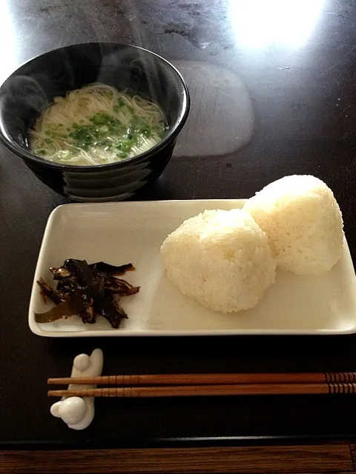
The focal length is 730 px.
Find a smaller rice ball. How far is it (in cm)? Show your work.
Location: (220, 259)
Endpoints: (165, 240), (274, 280)
Apparent size = √((274 - 165)² + (280 - 240)²) = 116 px
Real size ≈ 7.6 cm
Depth = focal length × real size / apparent size = 730 × 7.6 / 116 = 47.8 cm
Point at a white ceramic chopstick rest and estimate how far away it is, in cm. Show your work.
Location: (78, 404)
Endpoints: (69, 427), (95, 349)
Apparent size = √((95 - 69)² + (427 - 349)²) = 82 px
Real size ≈ 5.0 cm
Depth = focal length × real size / apparent size = 730 × 5.0 / 82 = 44.5 cm
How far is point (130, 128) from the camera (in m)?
0.57
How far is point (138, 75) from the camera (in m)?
0.57
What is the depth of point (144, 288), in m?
0.50
